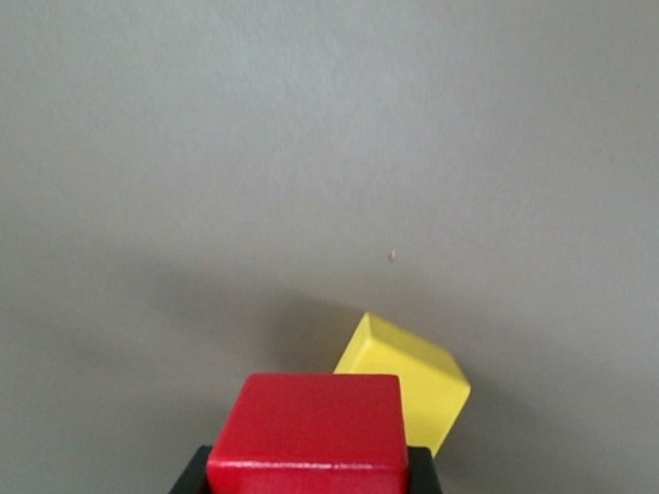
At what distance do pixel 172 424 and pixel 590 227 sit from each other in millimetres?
232

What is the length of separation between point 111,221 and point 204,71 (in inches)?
3.35

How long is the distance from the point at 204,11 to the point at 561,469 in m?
0.287

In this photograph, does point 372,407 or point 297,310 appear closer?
point 372,407

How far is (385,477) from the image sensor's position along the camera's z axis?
0.132 m

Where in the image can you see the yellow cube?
(409, 384)

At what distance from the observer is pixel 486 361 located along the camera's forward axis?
271mm

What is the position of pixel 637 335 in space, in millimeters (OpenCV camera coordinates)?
(155, 45, 266)

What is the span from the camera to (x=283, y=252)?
0.879 feet

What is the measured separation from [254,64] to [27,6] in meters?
0.108

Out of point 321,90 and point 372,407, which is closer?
point 372,407

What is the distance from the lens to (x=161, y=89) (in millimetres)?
261

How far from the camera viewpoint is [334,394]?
0.166 metres

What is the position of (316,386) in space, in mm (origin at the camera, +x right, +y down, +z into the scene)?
(-4, 44, 172)

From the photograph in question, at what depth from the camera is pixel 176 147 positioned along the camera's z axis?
26.4cm

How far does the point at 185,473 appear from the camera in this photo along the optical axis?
0.140 meters

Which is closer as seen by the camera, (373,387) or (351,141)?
(373,387)

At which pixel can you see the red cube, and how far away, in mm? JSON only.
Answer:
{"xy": [309, 469], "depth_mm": 136}

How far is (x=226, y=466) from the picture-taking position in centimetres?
13.7
